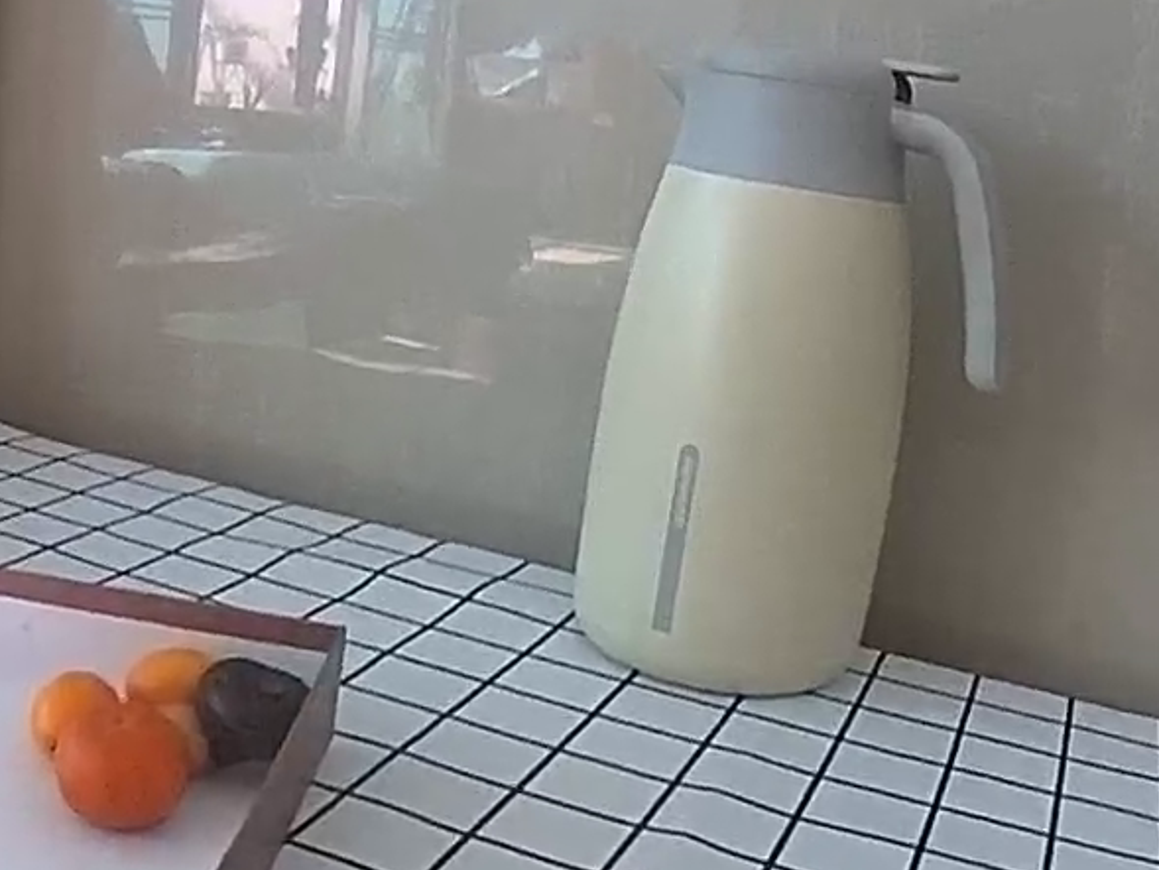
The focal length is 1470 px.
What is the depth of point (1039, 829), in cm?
53.9
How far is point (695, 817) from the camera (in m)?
0.52
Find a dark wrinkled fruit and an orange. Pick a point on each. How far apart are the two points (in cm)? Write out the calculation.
Dark wrinkled fruit: at (241, 697), depth ≈ 48.7 cm
Orange: at (121, 768), depth ≈ 44.6 cm
Offset in the image plane ≈ 3.7 cm
Depth offset = 48.7 - 44.6 = 4.1 cm
Distance = √(offset in the image plane² + depth offset²) = √(3.7² + 4.1²) = 5.5 cm
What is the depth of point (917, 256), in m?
0.65
